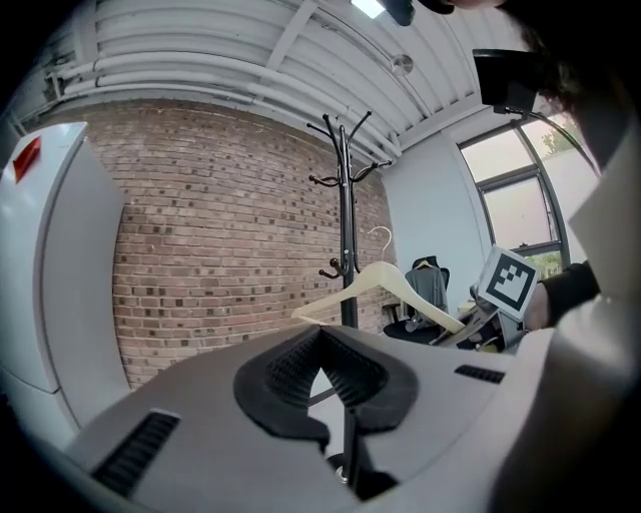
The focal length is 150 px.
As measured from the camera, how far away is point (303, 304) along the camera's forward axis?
3.557ft

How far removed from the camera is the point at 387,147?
67.62 inches

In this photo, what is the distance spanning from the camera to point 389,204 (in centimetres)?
207.2

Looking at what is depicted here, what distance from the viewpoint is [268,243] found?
1.001 metres

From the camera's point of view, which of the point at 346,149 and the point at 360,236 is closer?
the point at 346,149

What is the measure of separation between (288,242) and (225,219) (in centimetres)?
45.6

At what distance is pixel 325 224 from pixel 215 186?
0.892m

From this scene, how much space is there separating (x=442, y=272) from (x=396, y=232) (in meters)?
0.865

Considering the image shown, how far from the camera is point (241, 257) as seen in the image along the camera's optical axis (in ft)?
2.910

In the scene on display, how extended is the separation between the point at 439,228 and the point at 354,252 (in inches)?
66.88

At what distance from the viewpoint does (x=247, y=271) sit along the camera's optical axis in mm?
896

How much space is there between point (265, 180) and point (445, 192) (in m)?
1.933

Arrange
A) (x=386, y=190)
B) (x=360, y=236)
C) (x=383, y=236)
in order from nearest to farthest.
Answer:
1. (x=360, y=236)
2. (x=383, y=236)
3. (x=386, y=190)

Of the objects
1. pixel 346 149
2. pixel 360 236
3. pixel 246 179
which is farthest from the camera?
pixel 360 236

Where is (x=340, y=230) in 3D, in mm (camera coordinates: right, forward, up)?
(185, 1402, 230)

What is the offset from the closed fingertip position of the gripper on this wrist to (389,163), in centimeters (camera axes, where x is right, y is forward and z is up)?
(28.2, 43.9, 44.0)

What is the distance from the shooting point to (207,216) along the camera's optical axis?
79.2 cm

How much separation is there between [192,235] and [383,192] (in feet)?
7.511

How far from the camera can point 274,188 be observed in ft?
3.553

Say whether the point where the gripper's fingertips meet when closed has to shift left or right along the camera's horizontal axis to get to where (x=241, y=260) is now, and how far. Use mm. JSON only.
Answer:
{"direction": "left", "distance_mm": 499}

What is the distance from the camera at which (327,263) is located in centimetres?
126.0

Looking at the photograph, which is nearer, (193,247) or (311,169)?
(193,247)

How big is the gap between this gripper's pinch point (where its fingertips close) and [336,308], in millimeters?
1212

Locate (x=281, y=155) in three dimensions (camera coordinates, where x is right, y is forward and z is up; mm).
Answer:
(-335, 1160, 869)

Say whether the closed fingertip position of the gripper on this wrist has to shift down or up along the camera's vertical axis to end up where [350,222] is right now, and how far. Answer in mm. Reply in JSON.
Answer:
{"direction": "up", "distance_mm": 159}

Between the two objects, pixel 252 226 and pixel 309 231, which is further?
pixel 309 231

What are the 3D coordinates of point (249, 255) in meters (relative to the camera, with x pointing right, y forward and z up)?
(-0.451, 0.917, -0.005)
